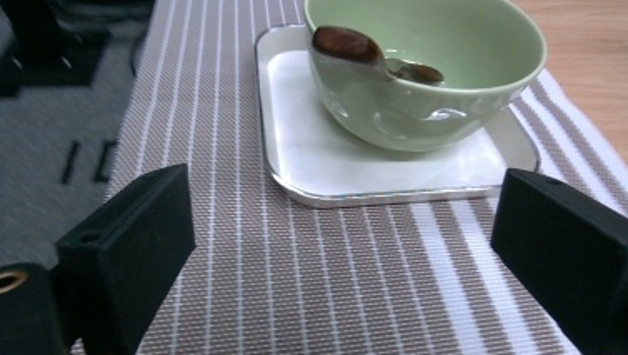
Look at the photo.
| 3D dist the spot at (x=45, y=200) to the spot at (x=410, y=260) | 37.5 in |
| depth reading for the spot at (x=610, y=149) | 9.3 in |
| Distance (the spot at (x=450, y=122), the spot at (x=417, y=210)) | 2.0 in |
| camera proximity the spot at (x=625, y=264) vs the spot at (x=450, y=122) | The spot at (x=625, y=264) |
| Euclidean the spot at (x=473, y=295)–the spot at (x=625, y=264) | 4.4 in |
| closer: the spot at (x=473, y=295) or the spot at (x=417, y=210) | The spot at (x=473, y=295) |
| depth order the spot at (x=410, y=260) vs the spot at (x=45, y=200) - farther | The spot at (x=45, y=200) |
